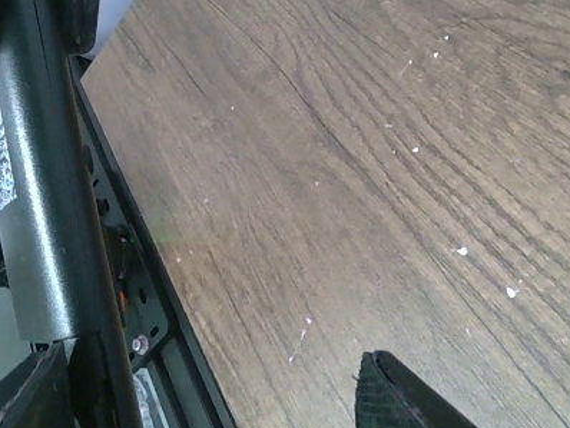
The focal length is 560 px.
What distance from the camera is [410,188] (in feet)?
1.14

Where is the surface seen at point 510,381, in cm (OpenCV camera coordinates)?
(11.2, 8.3, 29.6)

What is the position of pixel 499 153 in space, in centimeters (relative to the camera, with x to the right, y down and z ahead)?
(11.8, -3.4, 32.0)

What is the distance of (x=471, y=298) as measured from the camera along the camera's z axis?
0.32 m

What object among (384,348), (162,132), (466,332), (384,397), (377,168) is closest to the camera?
(384,397)

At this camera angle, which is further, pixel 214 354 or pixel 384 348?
pixel 214 354

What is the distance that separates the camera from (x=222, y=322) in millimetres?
420

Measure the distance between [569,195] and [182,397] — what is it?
0.30 meters

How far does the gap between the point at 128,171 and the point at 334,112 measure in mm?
234

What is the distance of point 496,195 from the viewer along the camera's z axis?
0.32 metres

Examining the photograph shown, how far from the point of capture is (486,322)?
30.8cm

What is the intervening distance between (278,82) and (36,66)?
13.52 inches

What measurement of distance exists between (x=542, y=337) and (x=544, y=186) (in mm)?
76

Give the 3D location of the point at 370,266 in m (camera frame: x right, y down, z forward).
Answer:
(0.052, 0.032, 0.355)

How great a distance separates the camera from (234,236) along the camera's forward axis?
42.9 cm

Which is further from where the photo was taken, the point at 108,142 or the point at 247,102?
the point at 108,142

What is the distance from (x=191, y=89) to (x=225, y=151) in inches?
3.29

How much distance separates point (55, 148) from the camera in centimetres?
9.8

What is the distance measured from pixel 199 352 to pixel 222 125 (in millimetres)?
184

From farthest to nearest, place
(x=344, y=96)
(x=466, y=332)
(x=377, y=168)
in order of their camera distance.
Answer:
(x=344, y=96), (x=377, y=168), (x=466, y=332)

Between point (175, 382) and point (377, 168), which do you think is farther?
point (175, 382)

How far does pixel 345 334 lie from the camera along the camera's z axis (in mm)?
357

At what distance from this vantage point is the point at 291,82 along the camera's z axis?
1.388 ft
